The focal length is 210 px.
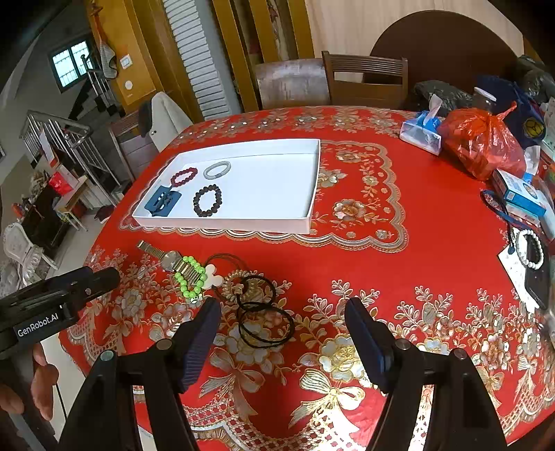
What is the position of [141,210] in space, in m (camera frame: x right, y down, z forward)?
(-0.280, -0.073, 0.363)

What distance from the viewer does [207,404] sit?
17.8 centimetres

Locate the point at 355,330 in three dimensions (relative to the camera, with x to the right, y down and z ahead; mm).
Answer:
(38, 42, 97)

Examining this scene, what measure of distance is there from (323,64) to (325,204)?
0.858 metres

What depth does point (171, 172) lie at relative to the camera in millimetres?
432

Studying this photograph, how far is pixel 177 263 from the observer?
0.282 metres

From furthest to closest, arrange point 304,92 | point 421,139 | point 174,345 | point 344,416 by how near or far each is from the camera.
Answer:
point 304,92 → point 421,139 → point 344,416 → point 174,345

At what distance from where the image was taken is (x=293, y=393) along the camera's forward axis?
17.7 centimetres

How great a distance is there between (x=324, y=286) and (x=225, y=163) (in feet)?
1.078

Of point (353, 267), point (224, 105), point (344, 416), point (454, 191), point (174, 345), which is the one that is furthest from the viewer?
point (224, 105)

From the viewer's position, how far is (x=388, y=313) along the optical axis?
0.676ft

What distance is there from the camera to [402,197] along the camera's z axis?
295 mm

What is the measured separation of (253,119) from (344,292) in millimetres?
573

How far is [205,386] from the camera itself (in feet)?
0.625

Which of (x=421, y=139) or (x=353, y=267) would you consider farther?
(x=421, y=139)

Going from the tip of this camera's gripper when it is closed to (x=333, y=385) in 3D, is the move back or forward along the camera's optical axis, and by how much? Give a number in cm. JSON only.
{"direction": "forward", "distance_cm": 4.6}

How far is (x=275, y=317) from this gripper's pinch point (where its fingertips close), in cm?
10.8

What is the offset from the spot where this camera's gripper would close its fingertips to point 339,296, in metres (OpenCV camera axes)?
(0.066, 0.020, 0.100)

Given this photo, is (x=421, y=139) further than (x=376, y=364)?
Yes

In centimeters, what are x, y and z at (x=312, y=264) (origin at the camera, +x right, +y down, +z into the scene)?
(3.9, 2.2, 25.9)

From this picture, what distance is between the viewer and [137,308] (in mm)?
261

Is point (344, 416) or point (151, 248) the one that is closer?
point (344, 416)

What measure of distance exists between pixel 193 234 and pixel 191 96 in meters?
1.129

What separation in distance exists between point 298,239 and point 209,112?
3.911 ft

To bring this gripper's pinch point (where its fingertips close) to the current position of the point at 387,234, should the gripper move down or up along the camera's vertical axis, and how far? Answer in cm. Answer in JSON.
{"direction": "up", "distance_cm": 5.3}

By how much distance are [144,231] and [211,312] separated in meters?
0.350

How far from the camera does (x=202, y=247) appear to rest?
0.305 meters
